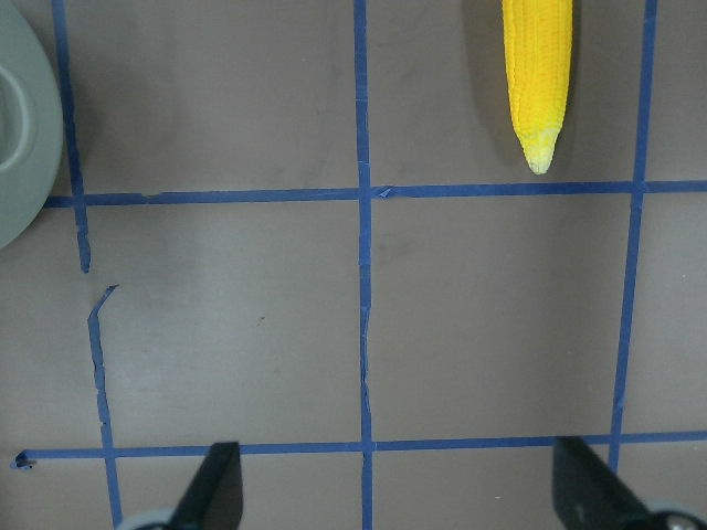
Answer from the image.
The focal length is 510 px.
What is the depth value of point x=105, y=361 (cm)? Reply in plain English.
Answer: About 46.7 cm.
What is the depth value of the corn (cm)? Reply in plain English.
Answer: Somewhere near 38.2 cm.
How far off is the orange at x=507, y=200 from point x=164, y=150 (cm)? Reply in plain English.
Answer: I can't tell, because I don't see any orange.
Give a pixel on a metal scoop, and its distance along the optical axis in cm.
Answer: There isn't a metal scoop in this view.
